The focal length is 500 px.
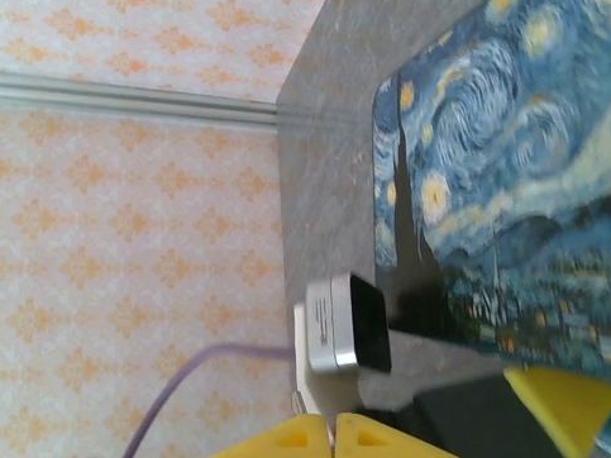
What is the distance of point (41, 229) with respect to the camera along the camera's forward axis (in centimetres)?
72.2

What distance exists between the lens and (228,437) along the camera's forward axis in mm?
716

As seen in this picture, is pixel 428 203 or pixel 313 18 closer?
pixel 428 203

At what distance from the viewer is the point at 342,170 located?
0.519 meters

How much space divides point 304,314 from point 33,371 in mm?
598

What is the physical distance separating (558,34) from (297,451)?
0.457 ft

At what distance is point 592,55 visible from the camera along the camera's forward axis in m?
0.133

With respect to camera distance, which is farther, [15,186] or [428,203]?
[15,186]

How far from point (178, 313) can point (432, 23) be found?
1.813 ft

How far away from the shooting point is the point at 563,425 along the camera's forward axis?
15.1 cm

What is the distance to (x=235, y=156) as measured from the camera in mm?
836

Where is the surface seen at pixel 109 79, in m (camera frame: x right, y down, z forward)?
(-0.289, -0.221, 0.760)

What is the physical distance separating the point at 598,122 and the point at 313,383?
14.0 cm

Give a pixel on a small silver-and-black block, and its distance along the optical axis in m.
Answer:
(347, 323), 0.201 m

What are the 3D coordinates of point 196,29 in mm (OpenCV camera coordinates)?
(-140, -257, 659)

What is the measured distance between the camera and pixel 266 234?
814 millimetres

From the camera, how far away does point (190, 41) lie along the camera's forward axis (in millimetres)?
679
